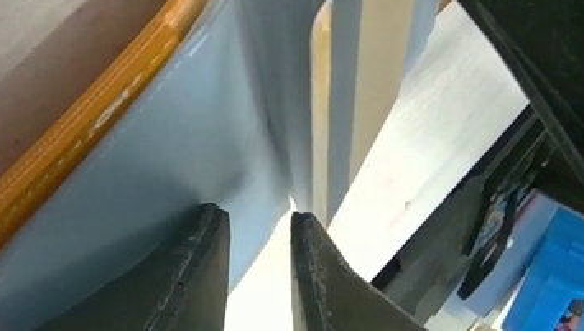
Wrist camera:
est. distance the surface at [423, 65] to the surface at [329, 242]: 13.6cm
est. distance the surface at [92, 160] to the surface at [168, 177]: 2.0cm
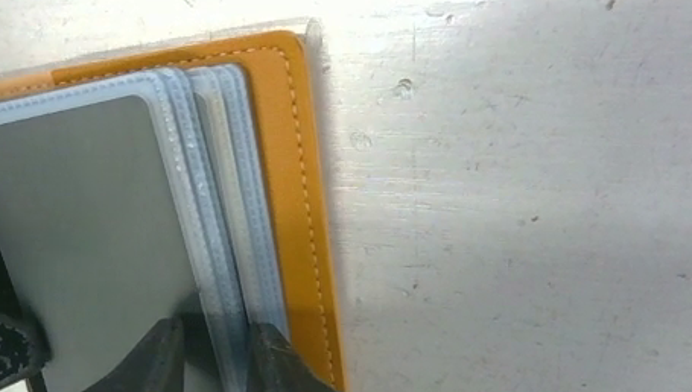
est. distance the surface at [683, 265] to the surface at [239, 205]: 8.7cm
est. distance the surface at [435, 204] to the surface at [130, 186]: 6.5cm
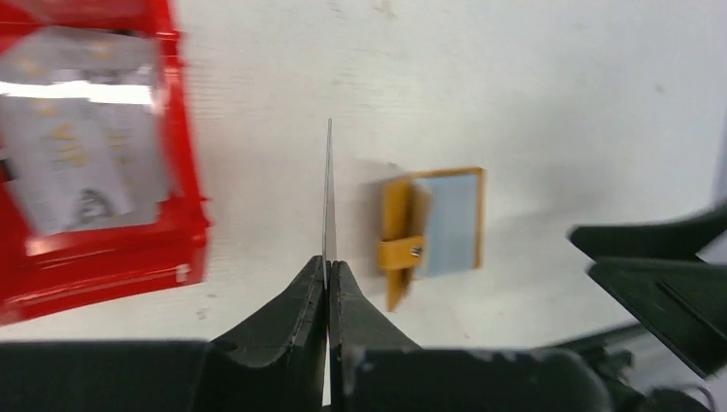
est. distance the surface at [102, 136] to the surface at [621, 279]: 32.9cm
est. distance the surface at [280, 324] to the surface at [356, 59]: 29.7cm
